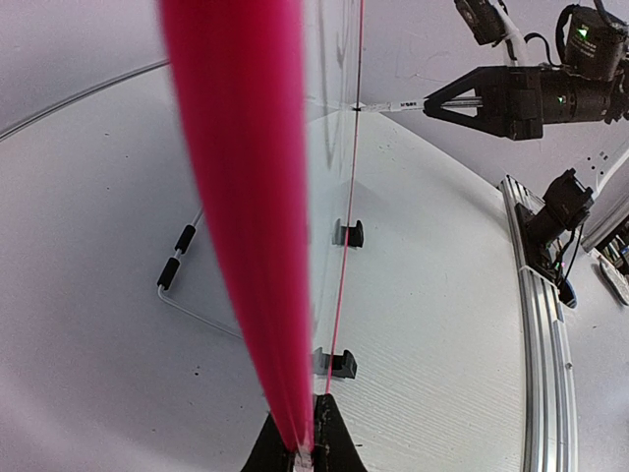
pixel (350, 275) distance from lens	33.7 cm.
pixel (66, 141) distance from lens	31.9 cm.
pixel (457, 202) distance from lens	53.0 cm.
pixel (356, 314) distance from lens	30.8 cm.
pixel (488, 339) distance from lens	34.4 cm.
